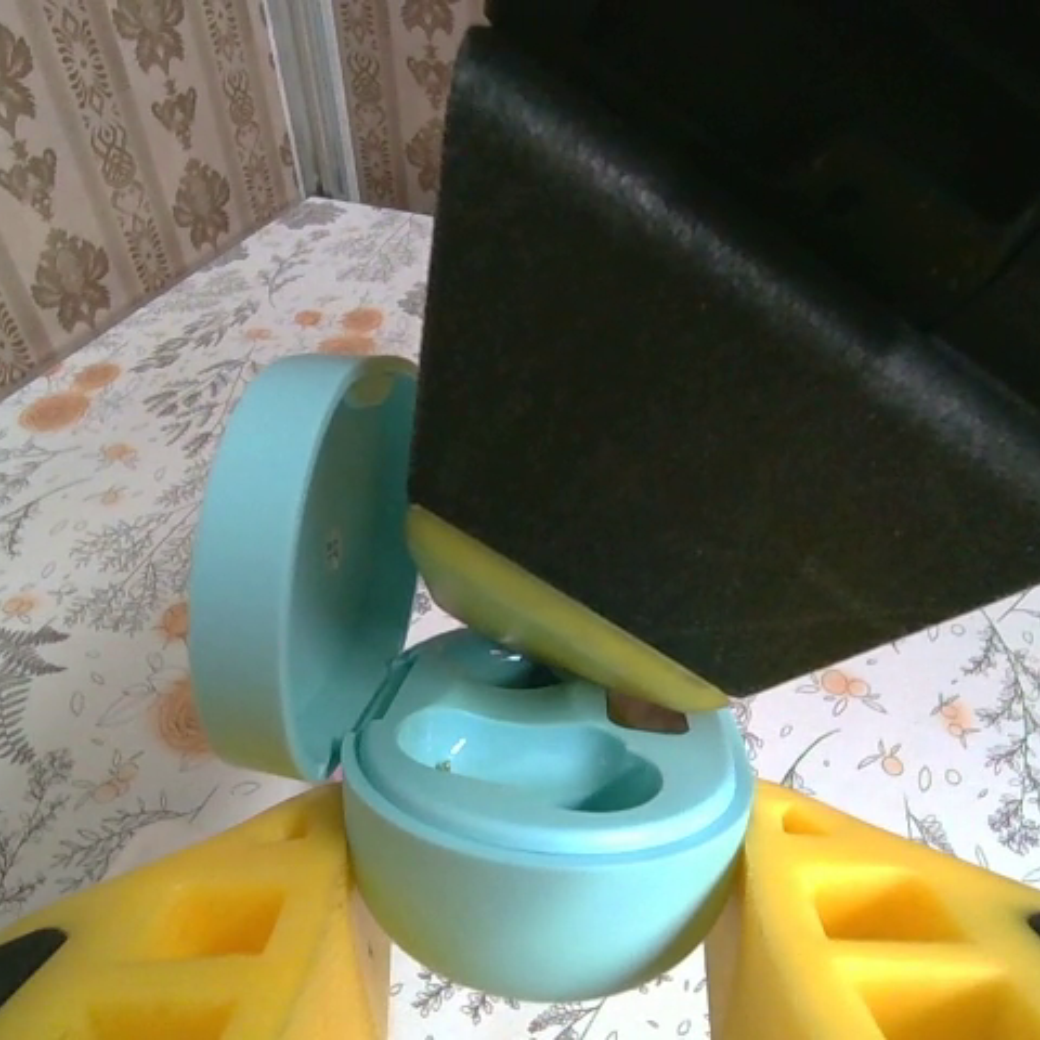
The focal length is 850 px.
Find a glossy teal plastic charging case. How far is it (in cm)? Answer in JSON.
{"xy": [547, 850], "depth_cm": 6.5}
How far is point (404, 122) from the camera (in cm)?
75.0
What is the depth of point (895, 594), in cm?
6.7
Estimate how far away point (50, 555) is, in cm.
42.4
